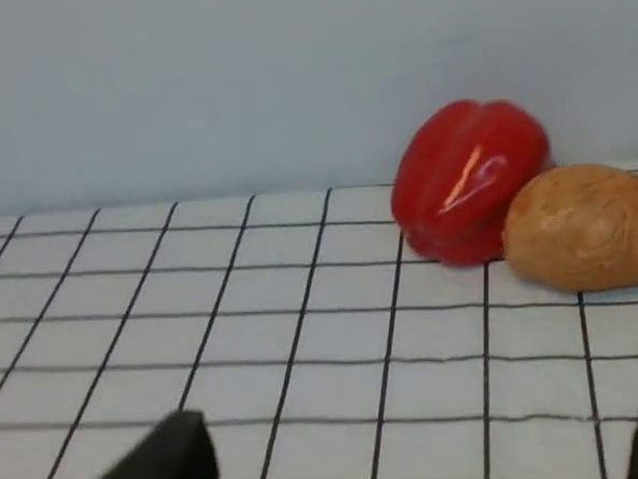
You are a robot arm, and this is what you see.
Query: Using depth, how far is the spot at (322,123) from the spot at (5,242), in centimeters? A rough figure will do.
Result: 21 centimeters
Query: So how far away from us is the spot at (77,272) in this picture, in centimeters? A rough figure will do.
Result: 59 centimeters
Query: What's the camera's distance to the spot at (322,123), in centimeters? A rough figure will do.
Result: 59 centimeters
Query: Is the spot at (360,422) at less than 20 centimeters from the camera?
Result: no
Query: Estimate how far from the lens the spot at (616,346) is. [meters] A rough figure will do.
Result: 0.46 meters
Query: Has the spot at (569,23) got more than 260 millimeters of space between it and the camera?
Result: yes
